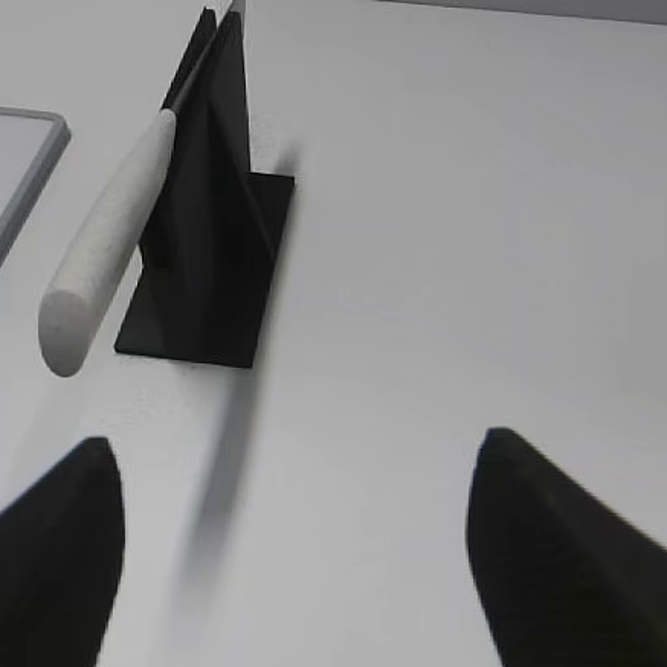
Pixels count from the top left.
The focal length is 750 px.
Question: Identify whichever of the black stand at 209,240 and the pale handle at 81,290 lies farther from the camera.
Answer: black stand

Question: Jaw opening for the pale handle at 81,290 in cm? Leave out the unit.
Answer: 2.0

